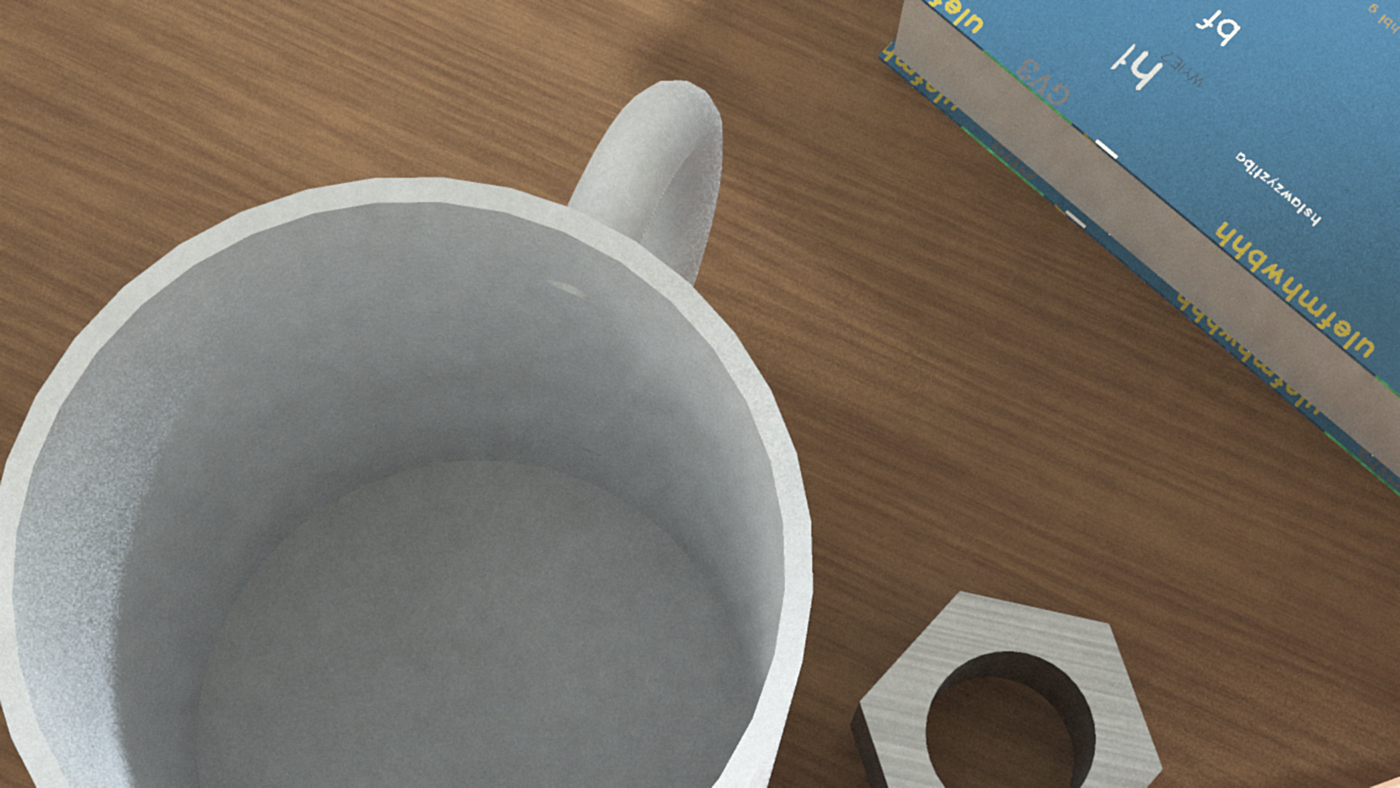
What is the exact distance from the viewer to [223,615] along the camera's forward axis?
0.37 m

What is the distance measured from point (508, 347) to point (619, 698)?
2.76 inches

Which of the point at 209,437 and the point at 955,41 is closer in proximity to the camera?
the point at 209,437

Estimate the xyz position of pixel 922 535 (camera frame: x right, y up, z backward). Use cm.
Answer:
(3.5, -2.2, -38.2)

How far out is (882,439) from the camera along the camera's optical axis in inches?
15.20

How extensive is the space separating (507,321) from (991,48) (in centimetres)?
10.1

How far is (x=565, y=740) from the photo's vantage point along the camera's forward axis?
367 millimetres

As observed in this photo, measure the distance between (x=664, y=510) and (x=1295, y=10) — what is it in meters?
0.12

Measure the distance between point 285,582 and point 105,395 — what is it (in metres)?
0.10

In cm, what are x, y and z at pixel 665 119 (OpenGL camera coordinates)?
(-0.4, 3.4, -29.9)

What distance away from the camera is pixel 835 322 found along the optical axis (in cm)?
39.2

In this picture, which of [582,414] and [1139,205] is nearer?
[582,414]

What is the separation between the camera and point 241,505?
34.8 centimetres

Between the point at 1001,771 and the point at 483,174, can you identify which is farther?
the point at 483,174

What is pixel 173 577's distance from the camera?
33.6cm

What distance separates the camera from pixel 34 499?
26.9cm

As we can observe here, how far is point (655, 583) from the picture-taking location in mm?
375
